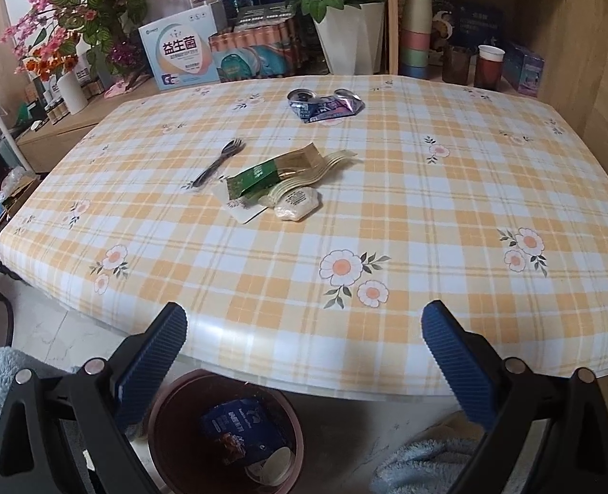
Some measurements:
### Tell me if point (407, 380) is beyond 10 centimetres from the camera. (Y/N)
Y

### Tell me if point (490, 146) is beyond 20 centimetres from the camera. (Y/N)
Y

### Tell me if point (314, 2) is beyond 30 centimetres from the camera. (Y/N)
Y

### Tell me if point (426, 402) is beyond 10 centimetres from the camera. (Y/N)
Y

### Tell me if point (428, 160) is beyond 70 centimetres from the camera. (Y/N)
N

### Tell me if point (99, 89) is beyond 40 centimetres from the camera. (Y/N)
Y

